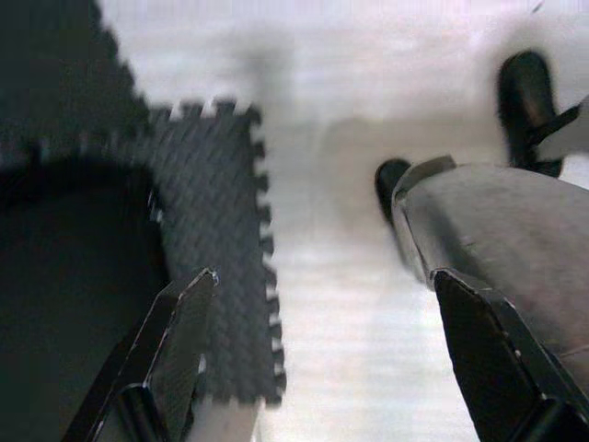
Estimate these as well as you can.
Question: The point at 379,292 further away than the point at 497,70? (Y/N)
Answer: Y

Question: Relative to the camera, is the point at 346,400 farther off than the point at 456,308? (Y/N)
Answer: Y

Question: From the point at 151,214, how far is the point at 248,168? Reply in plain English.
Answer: My estimate is 17.1 cm.

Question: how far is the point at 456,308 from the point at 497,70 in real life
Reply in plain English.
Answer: I'd say 54.4 cm.

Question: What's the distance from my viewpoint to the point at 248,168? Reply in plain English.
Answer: Roughly 58.4 cm.

